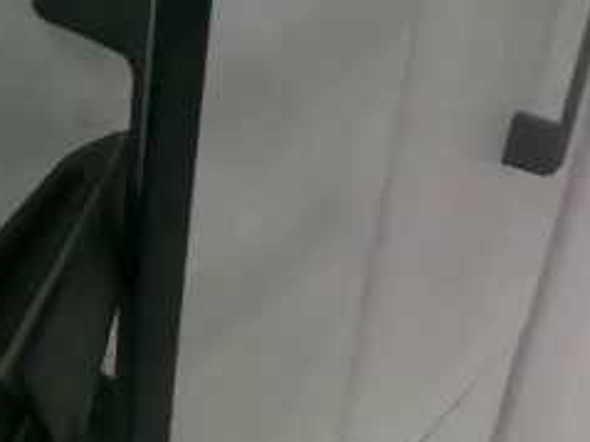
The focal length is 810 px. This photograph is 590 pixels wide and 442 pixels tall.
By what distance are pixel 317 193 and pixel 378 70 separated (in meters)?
0.040

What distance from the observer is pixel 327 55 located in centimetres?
20.5

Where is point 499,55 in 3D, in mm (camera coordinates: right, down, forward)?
(78, -63, 301)

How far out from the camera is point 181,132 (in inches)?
4.78

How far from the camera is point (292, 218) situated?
0.218 m

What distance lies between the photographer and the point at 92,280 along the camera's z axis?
0.107 m

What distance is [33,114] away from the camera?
0.140 metres

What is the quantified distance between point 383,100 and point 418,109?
0.98 inches

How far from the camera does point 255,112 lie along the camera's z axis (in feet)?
0.620

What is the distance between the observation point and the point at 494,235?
1.221ft

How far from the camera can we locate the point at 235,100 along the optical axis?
0.181 metres

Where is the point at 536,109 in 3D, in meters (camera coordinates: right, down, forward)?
(0.110, -0.051, 0.359)

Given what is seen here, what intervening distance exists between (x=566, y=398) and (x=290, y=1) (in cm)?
50.6

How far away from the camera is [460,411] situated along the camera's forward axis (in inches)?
17.02

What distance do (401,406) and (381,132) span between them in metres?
0.149

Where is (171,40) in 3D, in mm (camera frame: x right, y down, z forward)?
(-17, -25, 116)

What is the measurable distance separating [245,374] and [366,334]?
71mm

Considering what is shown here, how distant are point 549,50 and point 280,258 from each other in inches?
7.47
